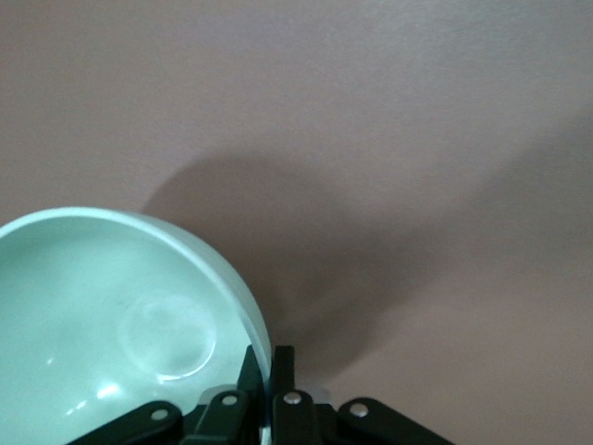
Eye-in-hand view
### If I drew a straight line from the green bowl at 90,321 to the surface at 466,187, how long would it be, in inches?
7.2

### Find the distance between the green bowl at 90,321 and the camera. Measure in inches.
7.0

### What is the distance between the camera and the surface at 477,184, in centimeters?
18.3

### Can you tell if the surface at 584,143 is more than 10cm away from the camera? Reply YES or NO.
YES

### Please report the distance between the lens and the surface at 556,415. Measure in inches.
7.9

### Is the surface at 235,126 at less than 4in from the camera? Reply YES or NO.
NO

